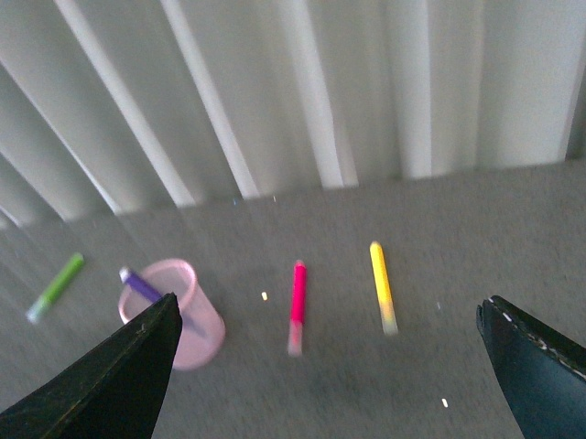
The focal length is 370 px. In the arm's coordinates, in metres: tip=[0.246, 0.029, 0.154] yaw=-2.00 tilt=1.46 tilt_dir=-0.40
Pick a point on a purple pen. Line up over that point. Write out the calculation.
Purple pen: pixel (140, 285)
Spot straight below the gripper: below the image
Gap right in the image: about -0.215 m
Gap up in the image: about 0.208 m
Image right, in the arm's axes = (cos(yaw), sin(yaw)) = (cos(-2.00), sin(-2.00)) = (-0.416, -0.909)
Image up, in the arm's axes = (-sin(yaw), cos(yaw)) = (0.909, -0.416)
Move = gap right * image right + gap up * image up = -0.215 * (-0.416, -0.909) + 0.208 * (0.909, -0.416) = (0.279, 0.109) m
New position = tip + move = (0.246, 0.029) + (0.279, 0.109) = (0.525, 0.138) m
Distance to move = sqrt(0.279^2 + 0.109^2) = 0.300 m
Already lined up (within 0.02 m)? 0.300 >= 0.02, so no
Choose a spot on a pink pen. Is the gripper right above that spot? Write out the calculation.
Pink pen: pixel (298, 301)
Spot straight below the gripper: below the image
Gap right in the image: about -0.059 m
Gap up in the image: about 0.240 m
Image right, in the arm's axes = (cos(yaw), sin(yaw)) = (cos(-2.00), sin(-2.00)) = (-0.416, -0.909)
Image up, in the arm's axes = (-sin(yaw), cos(yaw)) = (0.909, -0.416)
Move = gap right * image right + gap up * image up = -0.059 * (-0.416, -0.909) + 0.240 * (0.909, -0.416) = (0.243, -0.046) m
New position = tip + move = (0.246, 0.029) + (0.243, -0.046) = (0.489, -0.017) m
Distance to move = sqrt(0.243^2 + (-0.046)^2) = 0.247 m
Lined up (within 0.02 m)? 0.247 >= 0.02, so no
